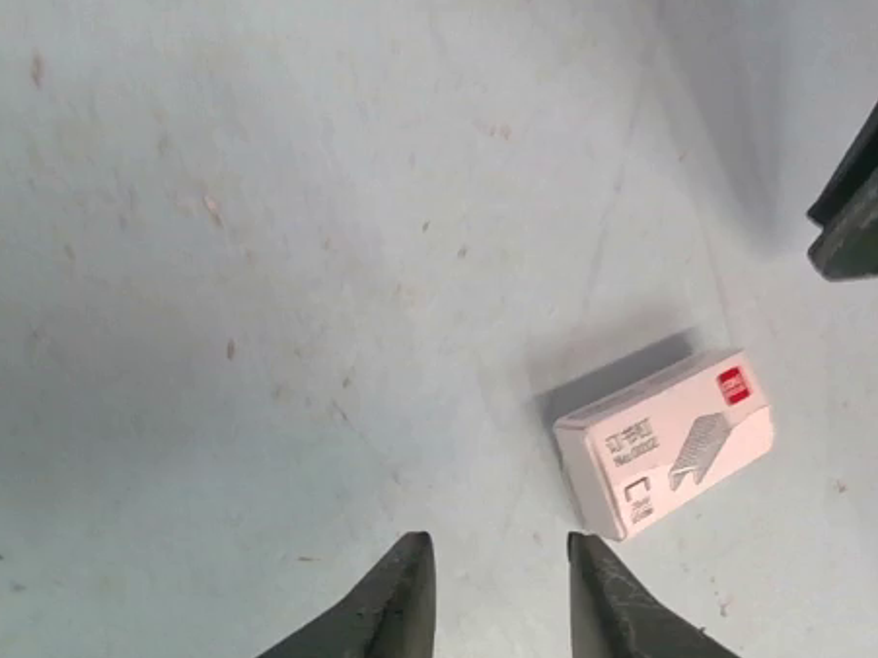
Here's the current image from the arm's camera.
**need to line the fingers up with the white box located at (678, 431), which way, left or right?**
Pretty sure it's right.

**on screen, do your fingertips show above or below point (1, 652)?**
The fingertips appear above point (1, 652) in the frame.

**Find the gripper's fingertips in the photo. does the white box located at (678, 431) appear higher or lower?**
The white box located at (678, 431) is higher in the photo.

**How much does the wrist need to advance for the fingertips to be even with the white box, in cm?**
5.2 centimeters along the approach axis.

